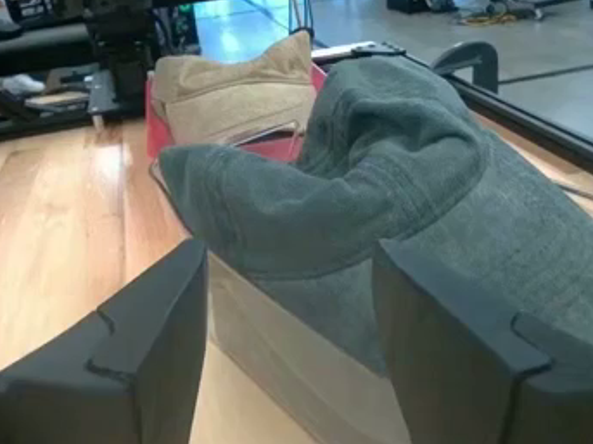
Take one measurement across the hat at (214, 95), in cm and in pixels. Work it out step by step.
Physical size ≈ 16.1 cm
Edge pixels: (152, 106), (309, 80)
Apparent size = √((309 − 152)² + (106 − 80)²) = 159 px
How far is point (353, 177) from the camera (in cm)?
24.7
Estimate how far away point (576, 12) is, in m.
4.228
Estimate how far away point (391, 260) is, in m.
0.097
